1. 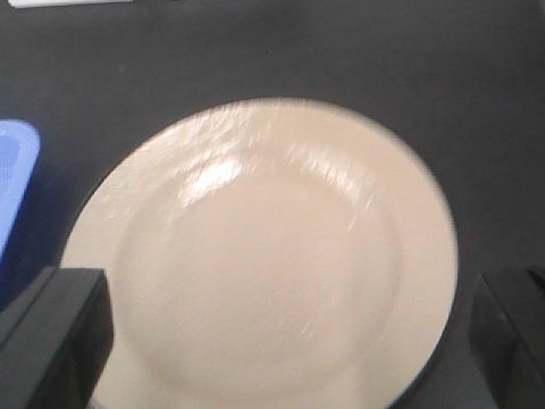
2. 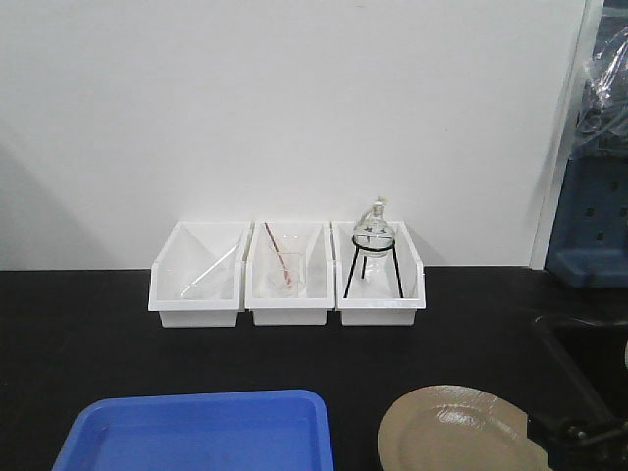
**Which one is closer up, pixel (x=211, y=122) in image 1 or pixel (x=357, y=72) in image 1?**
Pixel (x=211, y=122) in image 1.

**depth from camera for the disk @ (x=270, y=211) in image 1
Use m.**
0.364 m.

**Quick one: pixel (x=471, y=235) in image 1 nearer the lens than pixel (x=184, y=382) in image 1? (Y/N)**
N.

